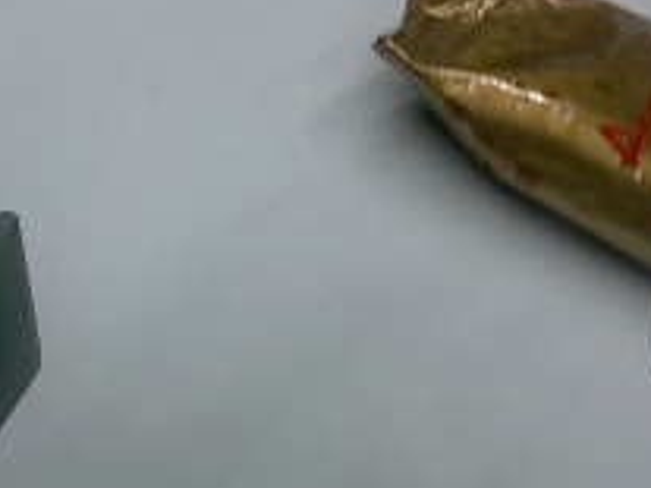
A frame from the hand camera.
### Which is nearest the camera out of the spot at x=105, y=454 and the spot at x=533, y=155?
The spot at x=105, y=454.

### Along the viewing direction, how far away is the spot at x=350, y=458 in inches?
About 5.9 inches.

### What is the depth value of the spot at x=564, y=158 in inches?
About 7.1 inches.

### In this picture, how far from the camera is the spot at x=127, y=335 in inches?
About 6.6 inches.

### Let me know the depth of the spot at x=385, y=212. Give it in inches.
About 7.7 inches.

